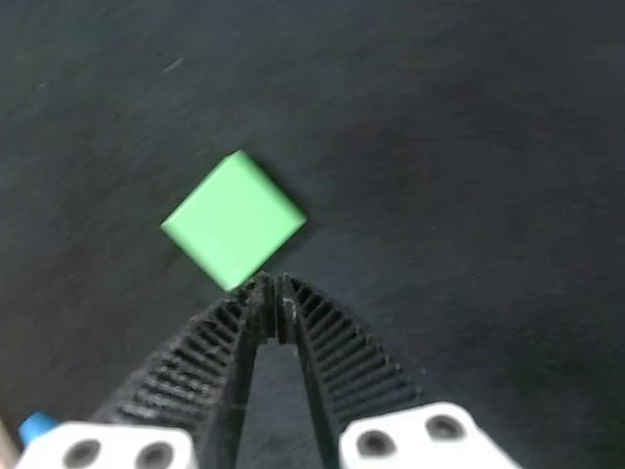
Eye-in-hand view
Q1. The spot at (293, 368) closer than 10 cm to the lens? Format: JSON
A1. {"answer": false}

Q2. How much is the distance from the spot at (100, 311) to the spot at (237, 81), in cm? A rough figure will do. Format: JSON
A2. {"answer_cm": 10}

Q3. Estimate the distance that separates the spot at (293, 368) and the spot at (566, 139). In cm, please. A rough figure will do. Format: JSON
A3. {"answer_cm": 13}

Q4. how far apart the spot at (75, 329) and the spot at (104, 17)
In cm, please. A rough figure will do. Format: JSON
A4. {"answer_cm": 12}

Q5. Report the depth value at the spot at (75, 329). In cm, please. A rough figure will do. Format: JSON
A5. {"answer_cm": 17}

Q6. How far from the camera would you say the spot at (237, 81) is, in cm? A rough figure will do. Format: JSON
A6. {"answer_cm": 16}

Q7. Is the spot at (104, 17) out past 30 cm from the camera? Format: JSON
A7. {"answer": false}

